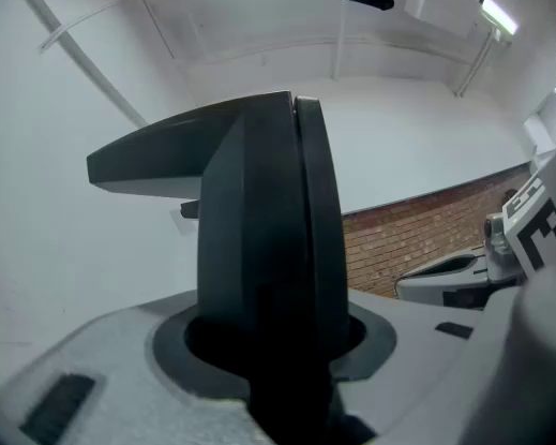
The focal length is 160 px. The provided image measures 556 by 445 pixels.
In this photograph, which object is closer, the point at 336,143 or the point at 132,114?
the point at 132,114

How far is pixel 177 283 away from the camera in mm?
990

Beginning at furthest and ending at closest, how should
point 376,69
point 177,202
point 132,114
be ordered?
point 376,69 → point 177,202 → point 132,114

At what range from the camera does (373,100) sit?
1.374 metres

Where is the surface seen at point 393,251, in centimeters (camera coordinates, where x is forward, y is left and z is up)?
(118.5, -95.1, -26.0)

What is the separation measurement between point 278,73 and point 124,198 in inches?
78.65

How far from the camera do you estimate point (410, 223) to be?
1211mm

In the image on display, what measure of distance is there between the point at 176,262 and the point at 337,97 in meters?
2.227

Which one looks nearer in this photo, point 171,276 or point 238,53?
point 171,276

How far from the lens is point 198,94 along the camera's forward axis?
1488mm

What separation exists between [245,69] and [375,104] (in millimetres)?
1538

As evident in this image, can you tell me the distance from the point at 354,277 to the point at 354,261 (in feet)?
0.408

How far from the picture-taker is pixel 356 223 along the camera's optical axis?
127.2 centimetres

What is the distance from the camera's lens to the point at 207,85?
1.408 m

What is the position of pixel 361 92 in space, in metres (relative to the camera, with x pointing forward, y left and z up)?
(1.416, -1.007, 1.490)

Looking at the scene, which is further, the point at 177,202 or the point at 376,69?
the point at 376,69

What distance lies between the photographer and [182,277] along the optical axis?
105.5 cm

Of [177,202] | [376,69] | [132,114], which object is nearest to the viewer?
[132,114]

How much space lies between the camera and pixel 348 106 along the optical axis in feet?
4.518

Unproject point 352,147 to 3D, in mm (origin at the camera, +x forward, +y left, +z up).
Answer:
(1257, -670, 648)

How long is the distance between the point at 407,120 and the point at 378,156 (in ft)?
2.407

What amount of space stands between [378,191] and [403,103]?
135.8 centimetres

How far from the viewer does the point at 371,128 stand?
128.7 cm
